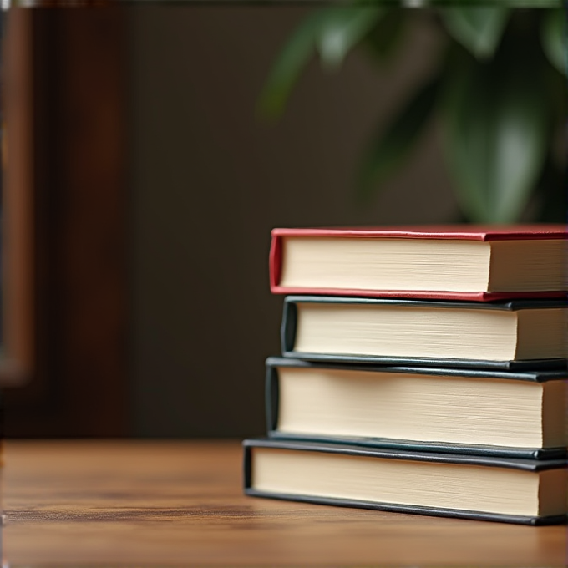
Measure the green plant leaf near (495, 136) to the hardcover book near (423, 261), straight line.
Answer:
It comes to 63.1 cm.
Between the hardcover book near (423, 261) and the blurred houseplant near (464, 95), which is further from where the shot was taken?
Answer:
The blurred houseplant is deeper.
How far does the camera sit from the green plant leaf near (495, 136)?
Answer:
About 163.5 cm.
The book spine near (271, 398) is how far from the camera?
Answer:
It's roughly 108.3 cm from the lens.
